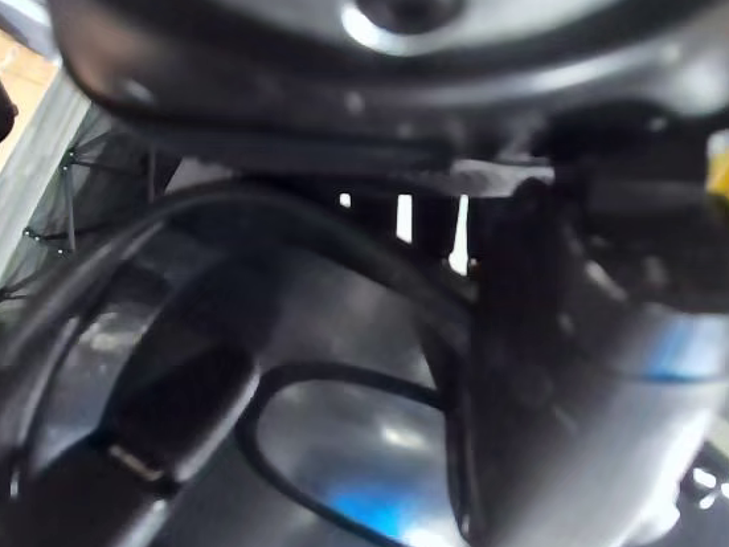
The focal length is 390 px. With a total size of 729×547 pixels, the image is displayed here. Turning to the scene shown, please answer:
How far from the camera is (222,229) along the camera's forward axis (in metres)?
0.104

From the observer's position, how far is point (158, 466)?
9.8 centimetres

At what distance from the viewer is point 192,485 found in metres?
0.112

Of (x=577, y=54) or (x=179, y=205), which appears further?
(x=179, y=205)

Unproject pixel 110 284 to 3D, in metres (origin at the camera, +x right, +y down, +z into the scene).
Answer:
(-0.061, 0.003, 0.102)

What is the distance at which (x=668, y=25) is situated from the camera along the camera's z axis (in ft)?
0.117

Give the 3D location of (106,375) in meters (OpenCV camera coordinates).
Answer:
(-0.065, 0.026, 0.107)

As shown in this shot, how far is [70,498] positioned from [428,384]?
82 millimetres

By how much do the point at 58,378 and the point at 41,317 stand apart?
0.017 meters

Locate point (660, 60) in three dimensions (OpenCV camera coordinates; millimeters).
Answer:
(30, -22, 37)

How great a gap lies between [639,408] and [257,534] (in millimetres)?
128

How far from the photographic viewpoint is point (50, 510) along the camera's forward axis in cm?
8.6

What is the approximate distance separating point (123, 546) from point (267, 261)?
69 millimetres

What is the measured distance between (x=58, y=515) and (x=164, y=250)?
0.060 m

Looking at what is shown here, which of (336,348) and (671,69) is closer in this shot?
(671,69)

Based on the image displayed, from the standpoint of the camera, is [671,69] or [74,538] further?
[74,538]

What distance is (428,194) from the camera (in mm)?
82

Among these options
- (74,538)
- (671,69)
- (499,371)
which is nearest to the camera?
(671,69)

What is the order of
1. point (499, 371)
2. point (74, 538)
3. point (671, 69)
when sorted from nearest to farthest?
point (671, 69)
point (499, 371)
point (74, 538)

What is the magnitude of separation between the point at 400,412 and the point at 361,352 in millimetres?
20

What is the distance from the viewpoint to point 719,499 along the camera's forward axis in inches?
3.79

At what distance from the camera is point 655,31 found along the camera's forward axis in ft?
0.120

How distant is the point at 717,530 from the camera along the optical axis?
0.099 m
